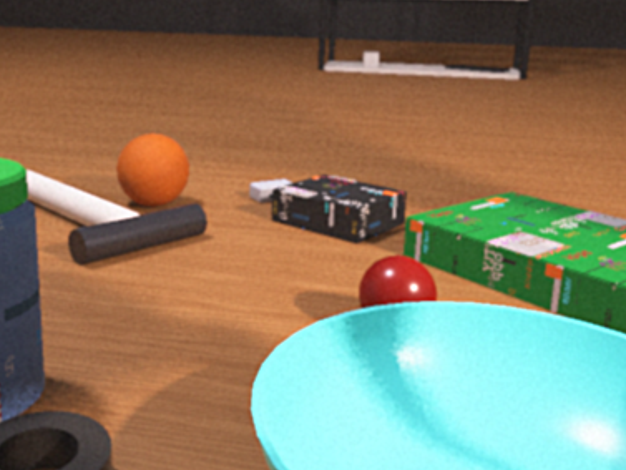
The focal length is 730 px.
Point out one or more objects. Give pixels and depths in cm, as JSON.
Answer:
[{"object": "box", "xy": [339, 208], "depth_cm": 59.7}, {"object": "ball", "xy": [396, 283], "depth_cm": 42.1}]

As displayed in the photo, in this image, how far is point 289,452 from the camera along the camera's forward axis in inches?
10.97

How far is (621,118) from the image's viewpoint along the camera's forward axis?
130.9 centimetres

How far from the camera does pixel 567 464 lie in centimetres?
32.3

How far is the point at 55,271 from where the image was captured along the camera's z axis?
508mm

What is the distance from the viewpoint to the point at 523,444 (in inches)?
13.12

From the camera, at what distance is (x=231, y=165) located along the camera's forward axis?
84.6cm

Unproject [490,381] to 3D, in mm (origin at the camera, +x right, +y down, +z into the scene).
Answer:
(81, 67, 353)

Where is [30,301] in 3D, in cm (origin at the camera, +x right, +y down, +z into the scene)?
(-12.8, 3.0, 32.4)

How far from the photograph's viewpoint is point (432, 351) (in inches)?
14.04

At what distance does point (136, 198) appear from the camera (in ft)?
2.13
